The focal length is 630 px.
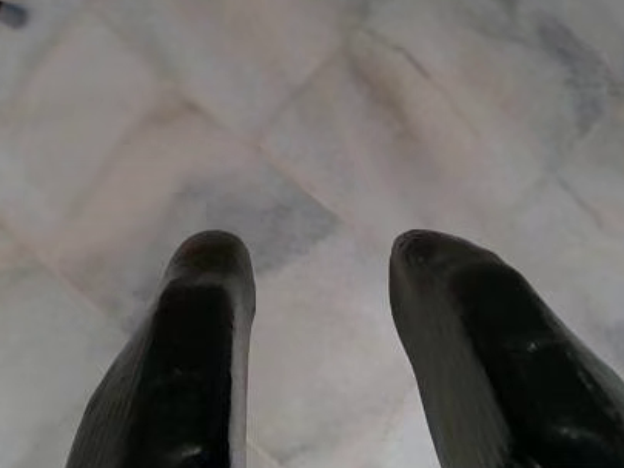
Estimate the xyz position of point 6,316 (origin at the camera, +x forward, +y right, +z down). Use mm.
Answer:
(668, -343, 93)

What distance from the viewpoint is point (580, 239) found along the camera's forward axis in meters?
0.718

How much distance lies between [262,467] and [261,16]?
52.4 centimetres

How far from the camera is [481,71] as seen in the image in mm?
750

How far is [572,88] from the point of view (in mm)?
759

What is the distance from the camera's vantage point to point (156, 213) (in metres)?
0.696

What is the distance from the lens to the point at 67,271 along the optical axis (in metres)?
0.680

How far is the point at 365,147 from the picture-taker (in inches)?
28.42

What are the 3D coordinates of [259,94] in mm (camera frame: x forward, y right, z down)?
(727, -63, -167)

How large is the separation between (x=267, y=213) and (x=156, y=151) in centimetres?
15.0

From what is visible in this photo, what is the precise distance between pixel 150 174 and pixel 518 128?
43.3 centimetres

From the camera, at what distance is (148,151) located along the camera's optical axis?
0.708 meters

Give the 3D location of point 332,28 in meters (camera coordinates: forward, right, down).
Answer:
(0.749, 0.024, -0.252)

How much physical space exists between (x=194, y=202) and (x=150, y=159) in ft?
0.246

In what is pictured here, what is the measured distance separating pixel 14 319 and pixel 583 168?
0.670m

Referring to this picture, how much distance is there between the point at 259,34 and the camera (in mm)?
743

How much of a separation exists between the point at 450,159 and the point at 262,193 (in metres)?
0.220

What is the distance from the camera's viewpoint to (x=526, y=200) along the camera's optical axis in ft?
2.365
